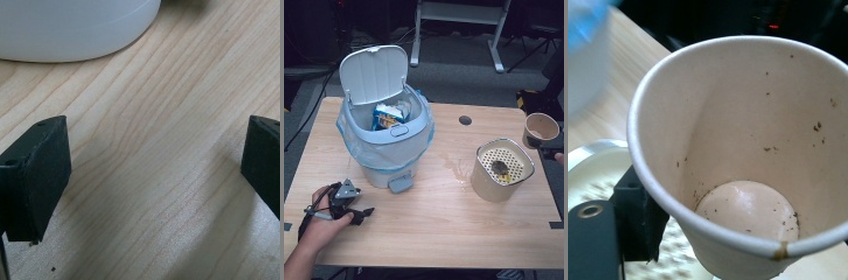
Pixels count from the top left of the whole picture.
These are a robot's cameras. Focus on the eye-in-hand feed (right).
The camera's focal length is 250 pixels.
Q1. Compute the depth of the cup at (762, 158) in camera coordinates.
A1. 13.4 centimeters

Q2. I want to know how far the spot at (582, 119) is from the camera.
A2. 40.2 centimeters

Q3. Checking: how far is the cup at (762, 158) from the spot at (809, 18)?
A3. 176.7 centimeters

Q4. How far is it from the spot at (646, 246) over to the spot at (655, 227)?
A4. 0.6 centimeters

Q5. Distance of the spot at (655, 227) from the lens?
A5. 7.9 centimeters

Q6. Please estimate how far the spot at (608, 93) lies from the spot at (752, 22).
A6. 165.9 centimeters

Q7. The spot at (822, 23) — depth?
A7. 147.2 centimeters

